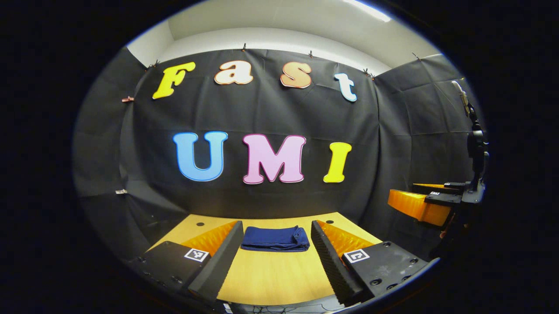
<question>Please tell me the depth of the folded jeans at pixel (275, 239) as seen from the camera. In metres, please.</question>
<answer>0.654 m</answer>
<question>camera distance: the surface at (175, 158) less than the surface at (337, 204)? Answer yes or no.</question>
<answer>yes</answer>
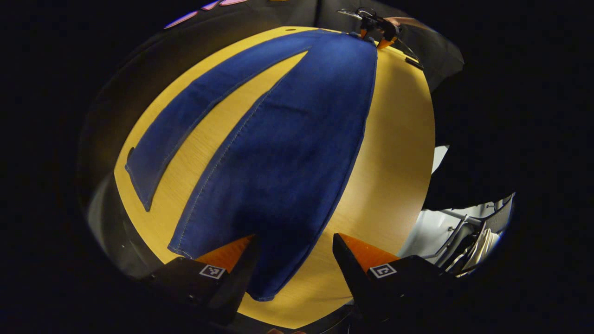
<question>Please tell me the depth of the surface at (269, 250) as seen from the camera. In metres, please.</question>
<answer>0.152 m</answer>
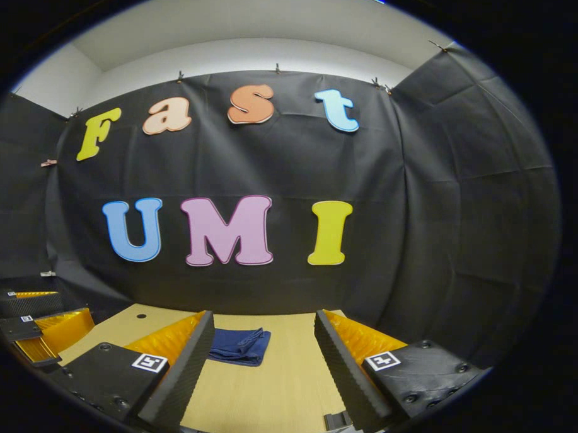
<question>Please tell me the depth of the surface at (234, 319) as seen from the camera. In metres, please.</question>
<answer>0.783 m</answer>
